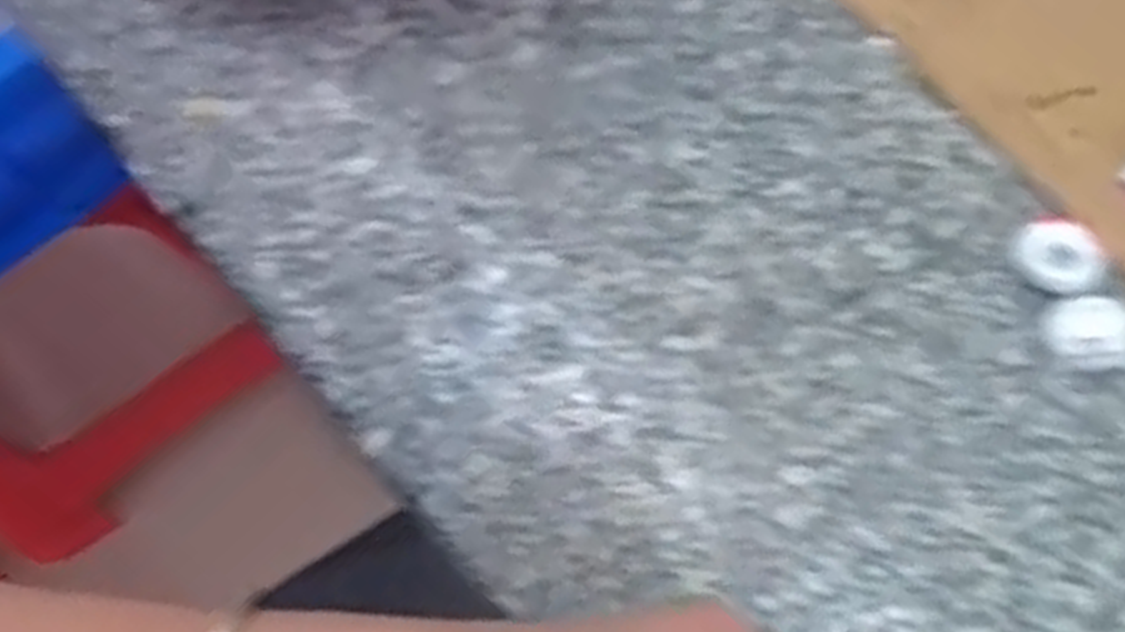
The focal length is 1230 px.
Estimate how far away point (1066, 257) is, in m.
0.36
